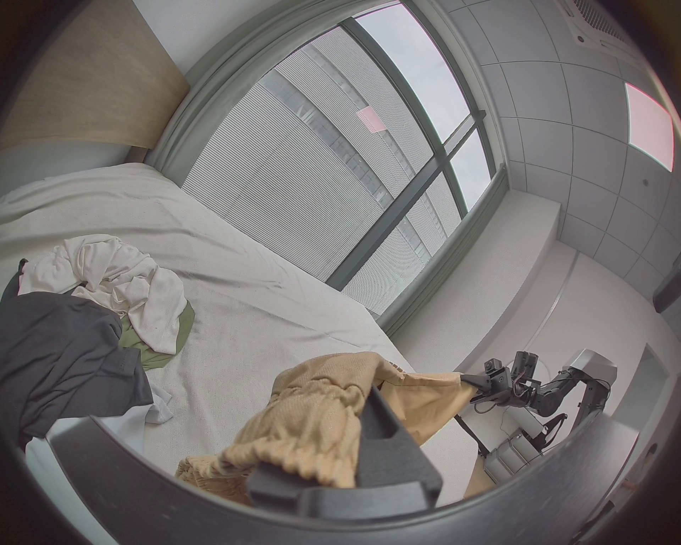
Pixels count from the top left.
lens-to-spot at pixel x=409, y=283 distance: 193.0 cm
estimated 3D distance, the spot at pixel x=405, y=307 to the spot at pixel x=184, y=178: 211.9 cm
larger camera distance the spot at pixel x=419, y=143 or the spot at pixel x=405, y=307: the spot at pixel x=405, y=307
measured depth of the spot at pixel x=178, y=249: 43.2 cm
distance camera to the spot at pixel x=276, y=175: 106.0 cm
